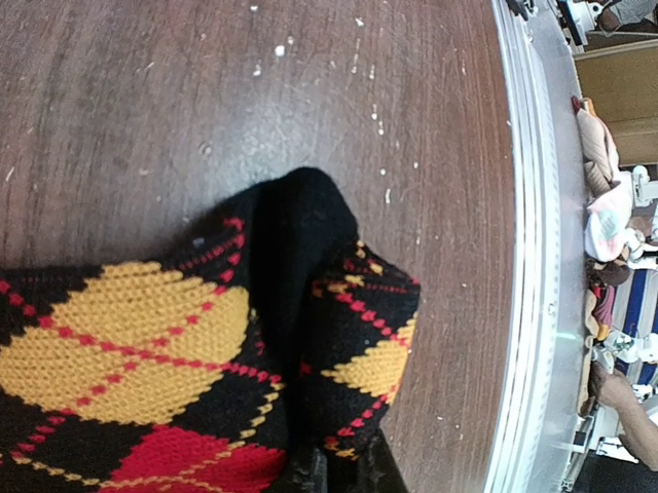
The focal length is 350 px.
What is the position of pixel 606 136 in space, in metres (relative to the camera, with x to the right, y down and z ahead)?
(0.481, -0.217, 0.467)

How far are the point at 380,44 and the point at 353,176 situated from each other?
61 mm

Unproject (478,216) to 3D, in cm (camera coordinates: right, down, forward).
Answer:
(7.3, -2.1, 17.0)

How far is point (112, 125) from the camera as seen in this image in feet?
0.197

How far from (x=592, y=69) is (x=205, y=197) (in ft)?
9.626

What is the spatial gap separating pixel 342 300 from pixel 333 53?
8.3cm

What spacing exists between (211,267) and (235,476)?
0.162 feet

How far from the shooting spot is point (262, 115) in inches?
3.38

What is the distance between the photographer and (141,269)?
51mm

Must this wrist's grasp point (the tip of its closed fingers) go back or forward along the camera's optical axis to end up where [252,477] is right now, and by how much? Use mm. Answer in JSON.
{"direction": "back", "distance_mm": 23}

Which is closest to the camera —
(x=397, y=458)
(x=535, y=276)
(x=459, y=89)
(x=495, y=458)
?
(x=397, y=458)

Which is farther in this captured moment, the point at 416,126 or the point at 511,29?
the point at 511,29

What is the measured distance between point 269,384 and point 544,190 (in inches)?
10.94

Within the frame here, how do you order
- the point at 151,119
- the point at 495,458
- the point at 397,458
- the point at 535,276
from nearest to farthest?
the point at 151,119, the point at 397,458, the point at 495,458, the point at 535,276

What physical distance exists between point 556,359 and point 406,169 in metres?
0.304

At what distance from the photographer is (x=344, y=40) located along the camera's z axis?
0.106 meters

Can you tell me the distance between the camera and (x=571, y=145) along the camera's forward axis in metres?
0.391

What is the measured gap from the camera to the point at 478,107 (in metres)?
0.179

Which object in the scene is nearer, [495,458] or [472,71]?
[472,71]

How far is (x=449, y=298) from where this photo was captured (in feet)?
0.488

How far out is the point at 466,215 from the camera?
16.0 centimetres

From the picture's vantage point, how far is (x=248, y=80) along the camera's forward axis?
82 millimetres

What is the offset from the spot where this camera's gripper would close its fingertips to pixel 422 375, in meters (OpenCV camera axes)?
(0.034, -0.004, 0.041)

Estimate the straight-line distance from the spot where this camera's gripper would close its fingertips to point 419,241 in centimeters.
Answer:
7.7

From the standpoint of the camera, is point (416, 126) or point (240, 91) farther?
point (416, 126)

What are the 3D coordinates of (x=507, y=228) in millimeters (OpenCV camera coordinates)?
(107, -18, 200)

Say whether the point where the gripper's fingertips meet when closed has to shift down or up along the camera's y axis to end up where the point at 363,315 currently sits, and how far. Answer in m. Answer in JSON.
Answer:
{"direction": "up", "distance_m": 0.040}
